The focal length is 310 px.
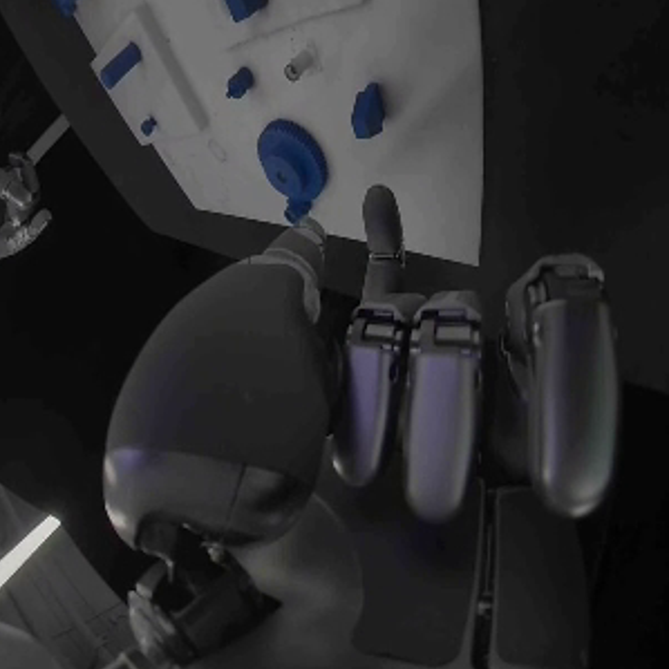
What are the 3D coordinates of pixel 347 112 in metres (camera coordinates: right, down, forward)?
(0.009, -0.110, 0.167)

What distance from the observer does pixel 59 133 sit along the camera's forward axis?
82.5 cm

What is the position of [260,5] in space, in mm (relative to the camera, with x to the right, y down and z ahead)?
(-39, -137, 116)

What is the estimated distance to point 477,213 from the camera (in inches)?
7.09

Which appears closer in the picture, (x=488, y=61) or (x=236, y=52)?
(x=488, y=61)

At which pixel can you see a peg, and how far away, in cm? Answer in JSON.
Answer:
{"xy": [368, 115], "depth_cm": 13.9}

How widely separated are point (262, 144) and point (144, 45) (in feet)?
0.423

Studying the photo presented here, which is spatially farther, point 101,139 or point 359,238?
point 101,139

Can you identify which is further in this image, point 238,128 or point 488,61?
point 238,128

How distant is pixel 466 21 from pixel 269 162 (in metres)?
0.159

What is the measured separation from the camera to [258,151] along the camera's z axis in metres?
0.216

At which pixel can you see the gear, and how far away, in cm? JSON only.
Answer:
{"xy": [291, 155], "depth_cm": 20.1}

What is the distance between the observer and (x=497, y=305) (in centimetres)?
24.1

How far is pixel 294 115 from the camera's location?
0.187 m

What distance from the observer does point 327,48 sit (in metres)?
0.136

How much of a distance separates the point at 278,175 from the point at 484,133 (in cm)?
15.2

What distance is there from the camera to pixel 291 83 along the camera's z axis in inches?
6.54

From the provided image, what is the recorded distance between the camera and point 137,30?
0.513 feet

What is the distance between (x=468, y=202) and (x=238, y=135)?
0.194 m
